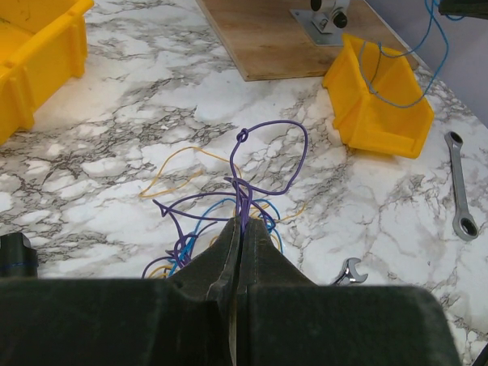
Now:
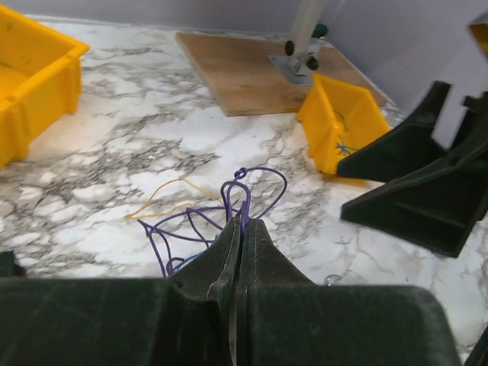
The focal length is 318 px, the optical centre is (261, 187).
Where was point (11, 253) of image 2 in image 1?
[20, 233]
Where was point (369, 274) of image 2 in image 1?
[390, 256]
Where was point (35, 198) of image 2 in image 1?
[43, 173]
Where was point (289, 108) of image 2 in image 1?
[312, 71]
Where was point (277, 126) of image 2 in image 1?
[299, 93]
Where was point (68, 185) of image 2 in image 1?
[77, 158]
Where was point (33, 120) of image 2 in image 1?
[36, 87]
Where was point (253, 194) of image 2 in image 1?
[271, 171]
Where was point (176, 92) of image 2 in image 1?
[191, 53]
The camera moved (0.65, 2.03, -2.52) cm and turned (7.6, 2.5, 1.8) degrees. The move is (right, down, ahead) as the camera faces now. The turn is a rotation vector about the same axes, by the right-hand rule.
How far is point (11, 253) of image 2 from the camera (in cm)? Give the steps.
Match in image 1: (20, 233)
Lens distortion: small
Corrected for the turn = (20, 233) rotated by (-7.6, -2.5, -1.8) degrees = (-8, 288)
Shift in y = 288 − 253 = 35 px
Pixels from centre = 288 − 187 = 101 px
Depth = (focal length × move down − pixels from centre × move ahead) ÷ shift = (318 × 2.03 − 101 × (-2.52)) ÷ 35 = (645.54 − (-254.52)) ÷ 35 = 900.06 ÷ 35 = 25.7 cm
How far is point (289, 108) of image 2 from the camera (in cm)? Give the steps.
Match in image 1: (312, 71)
Lens distortion: small
Corrected for the turn = (312, 71) rotated by (-7.6, -2.5, -1.8) degrees = (293, 116)
Shift in y = 116 − 108 = 8 px, too small to triangulate
Estimated depth ≈ 56.6 cm
